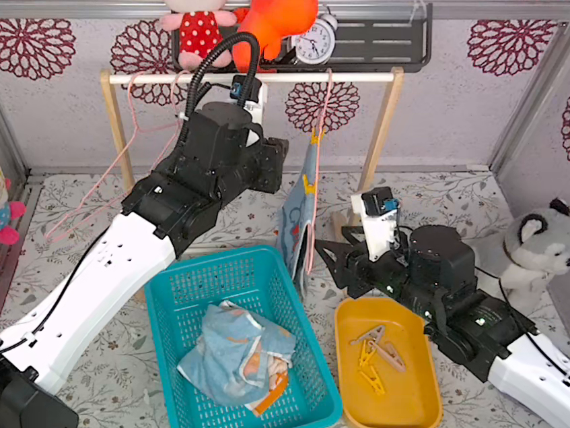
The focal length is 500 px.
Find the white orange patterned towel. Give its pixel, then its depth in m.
(278, 369), 0.891 m
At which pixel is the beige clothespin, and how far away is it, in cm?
(387, 350), 92.0 cm
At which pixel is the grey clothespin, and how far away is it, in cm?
(374, 333), 94.8 cm
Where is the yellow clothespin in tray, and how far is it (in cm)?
(371, 376), 89.3 cm
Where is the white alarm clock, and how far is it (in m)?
(315, 47), 0.919 m
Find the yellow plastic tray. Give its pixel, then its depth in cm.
(387, 368), 90.5 cm
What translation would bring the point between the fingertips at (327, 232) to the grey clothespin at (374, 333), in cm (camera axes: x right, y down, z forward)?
12.5, 19.7, 20.0
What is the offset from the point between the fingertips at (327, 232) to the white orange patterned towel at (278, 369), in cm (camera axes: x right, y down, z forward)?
-6.1, 24.6, 14.3
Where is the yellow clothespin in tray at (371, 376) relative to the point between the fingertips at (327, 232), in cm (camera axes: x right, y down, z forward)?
10.4, 26.0, 14.5
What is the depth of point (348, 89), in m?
1.12
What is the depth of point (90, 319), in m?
0.47
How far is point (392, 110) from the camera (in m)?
0.76
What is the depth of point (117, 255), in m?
0.49
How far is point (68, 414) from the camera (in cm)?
47.9
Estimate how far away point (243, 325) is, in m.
0.82
